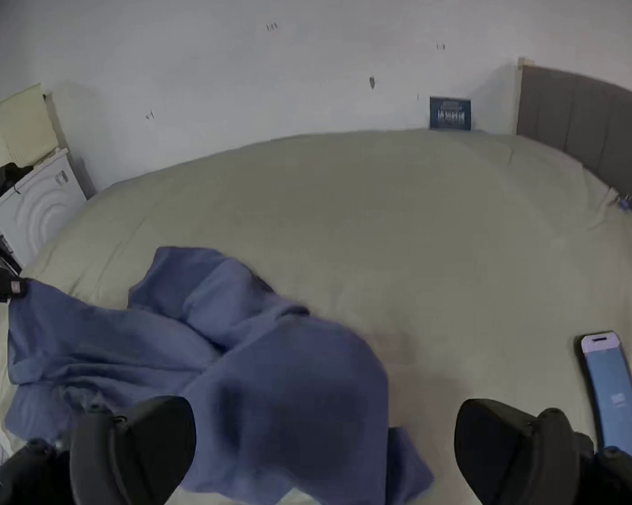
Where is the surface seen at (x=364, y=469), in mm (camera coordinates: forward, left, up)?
(128, -31, -144)

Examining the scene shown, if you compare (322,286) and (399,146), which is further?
(399,146)

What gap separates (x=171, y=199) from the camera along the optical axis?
61.6cm

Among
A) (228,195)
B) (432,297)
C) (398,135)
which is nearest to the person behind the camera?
(432,297)

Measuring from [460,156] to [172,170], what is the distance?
1.053 m

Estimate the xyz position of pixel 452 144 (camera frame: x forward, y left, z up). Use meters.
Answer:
(0.653, -0.396, 0.330)

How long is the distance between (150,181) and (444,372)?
3.716ft

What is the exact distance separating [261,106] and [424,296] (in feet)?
3.224

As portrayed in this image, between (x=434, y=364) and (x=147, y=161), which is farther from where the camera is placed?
(x=147, y=161)

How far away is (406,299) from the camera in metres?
0.252

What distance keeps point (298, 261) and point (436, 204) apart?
24.4 cm

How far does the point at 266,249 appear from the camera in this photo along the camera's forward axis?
354mm

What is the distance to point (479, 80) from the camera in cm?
73.9

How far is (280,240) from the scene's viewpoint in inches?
14.37

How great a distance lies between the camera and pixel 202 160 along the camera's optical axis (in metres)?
0.949

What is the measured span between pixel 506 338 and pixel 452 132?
0.859 m

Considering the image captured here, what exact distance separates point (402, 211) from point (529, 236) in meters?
0.201

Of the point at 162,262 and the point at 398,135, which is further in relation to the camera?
the point at 398,135

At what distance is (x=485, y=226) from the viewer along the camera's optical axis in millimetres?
322

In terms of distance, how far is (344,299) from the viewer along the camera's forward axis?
0.265 m

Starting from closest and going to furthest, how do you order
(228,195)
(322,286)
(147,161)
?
1. (322,286)
2. (228,195)
3. (147,161)

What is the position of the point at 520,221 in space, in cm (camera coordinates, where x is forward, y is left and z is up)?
(31.8, -31.7, 5.7)

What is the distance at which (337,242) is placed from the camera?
1.122ft
